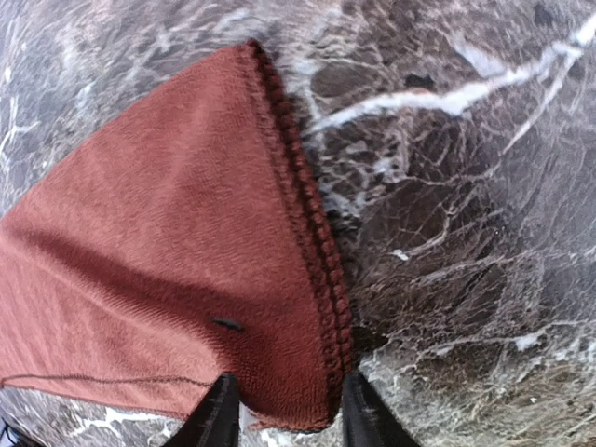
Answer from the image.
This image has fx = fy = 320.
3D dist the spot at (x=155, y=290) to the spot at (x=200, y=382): 47 mm
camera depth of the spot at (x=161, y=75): 111 mm
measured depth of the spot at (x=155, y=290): 121 mm
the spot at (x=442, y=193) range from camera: 88 mm
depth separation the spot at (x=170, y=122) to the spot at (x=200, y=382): 21 mm
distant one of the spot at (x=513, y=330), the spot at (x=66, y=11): the spot at (x=66, y=11)
